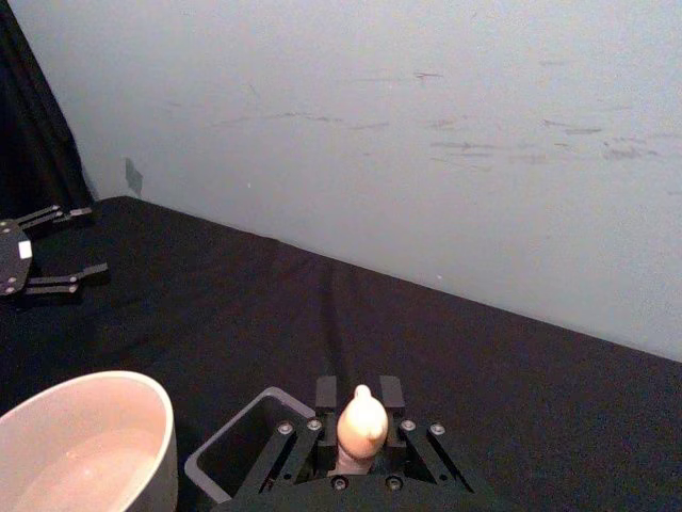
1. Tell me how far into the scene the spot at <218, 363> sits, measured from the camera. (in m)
Around 0.393 m.
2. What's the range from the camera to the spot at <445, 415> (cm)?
Around 31.7 cm.
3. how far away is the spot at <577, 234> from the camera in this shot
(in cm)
Around 34.6 cm.
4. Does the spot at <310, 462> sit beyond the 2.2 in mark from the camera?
Yes.
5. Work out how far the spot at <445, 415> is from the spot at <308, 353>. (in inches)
Around 5.3 in.
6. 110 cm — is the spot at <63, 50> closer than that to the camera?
Yes.
